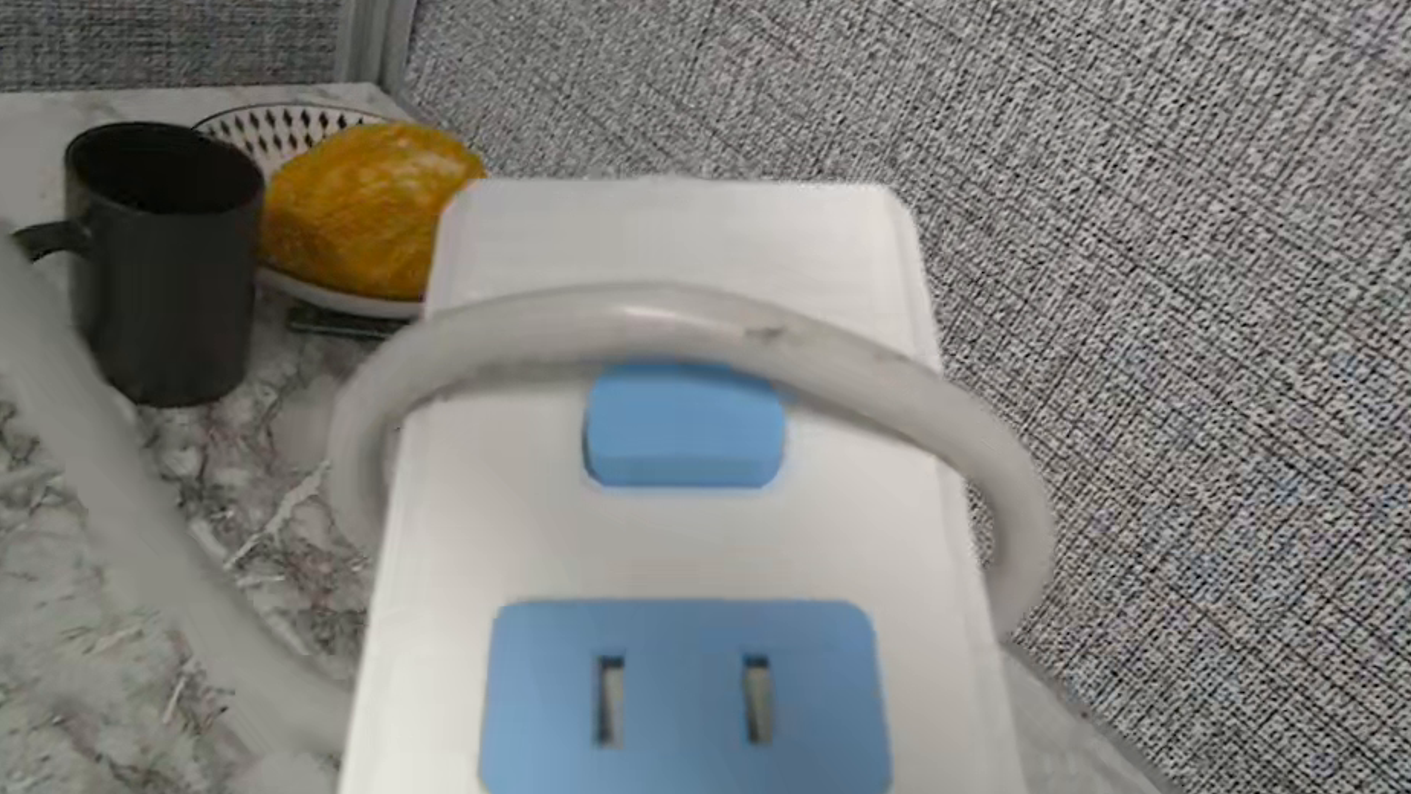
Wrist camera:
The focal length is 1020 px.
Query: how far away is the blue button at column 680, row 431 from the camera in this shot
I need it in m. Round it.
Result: Around 0.10 metres.
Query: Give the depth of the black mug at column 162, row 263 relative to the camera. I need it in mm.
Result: Roughly 470 millimetres from the viewpoint.
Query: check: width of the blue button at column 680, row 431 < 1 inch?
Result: yes
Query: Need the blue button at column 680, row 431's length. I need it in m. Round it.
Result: Around 0.02 metres, longest side.
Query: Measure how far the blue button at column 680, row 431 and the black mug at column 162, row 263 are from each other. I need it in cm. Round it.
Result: Approximately 45 centimetres.
